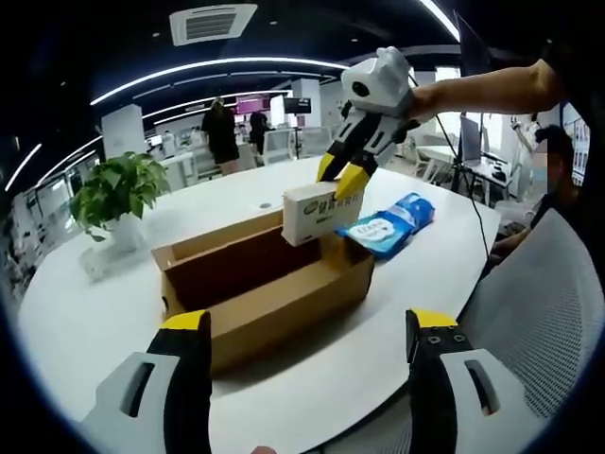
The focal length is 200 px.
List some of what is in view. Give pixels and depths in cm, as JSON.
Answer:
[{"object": "open box", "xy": [260, 284], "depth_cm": 34.2}]

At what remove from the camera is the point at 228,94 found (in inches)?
205.37

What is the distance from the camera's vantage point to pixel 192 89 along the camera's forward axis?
403.6 centimetres

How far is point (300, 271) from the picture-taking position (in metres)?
0.368

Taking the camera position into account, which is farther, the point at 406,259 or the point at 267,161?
the point at 267,161

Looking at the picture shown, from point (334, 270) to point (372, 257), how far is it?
11.8cm

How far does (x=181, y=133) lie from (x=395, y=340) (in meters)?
6.917

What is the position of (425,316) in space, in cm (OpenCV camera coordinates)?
(6.5, 5.1, 8.9)

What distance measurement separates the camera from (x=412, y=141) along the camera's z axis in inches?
165.07

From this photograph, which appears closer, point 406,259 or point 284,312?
point 284,312

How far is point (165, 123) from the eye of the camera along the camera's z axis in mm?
4516

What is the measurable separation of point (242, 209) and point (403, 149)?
5.019m

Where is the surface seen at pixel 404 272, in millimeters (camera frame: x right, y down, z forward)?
(181, 91, 345)

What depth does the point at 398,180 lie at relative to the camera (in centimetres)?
82.8

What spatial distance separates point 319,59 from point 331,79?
81.75 inches

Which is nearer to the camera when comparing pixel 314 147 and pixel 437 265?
pixel 437 265

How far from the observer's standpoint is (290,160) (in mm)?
2909

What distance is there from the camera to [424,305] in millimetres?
272
